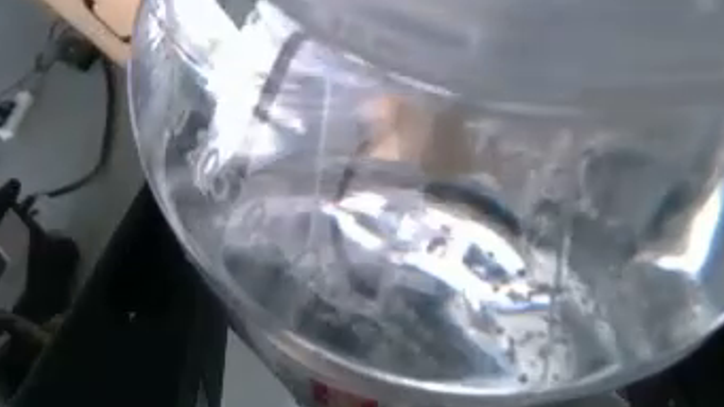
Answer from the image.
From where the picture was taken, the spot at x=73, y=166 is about 1.85 m away.
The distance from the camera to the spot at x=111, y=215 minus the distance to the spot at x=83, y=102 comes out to -0.26 m.
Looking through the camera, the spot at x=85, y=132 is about 1.88 m away.
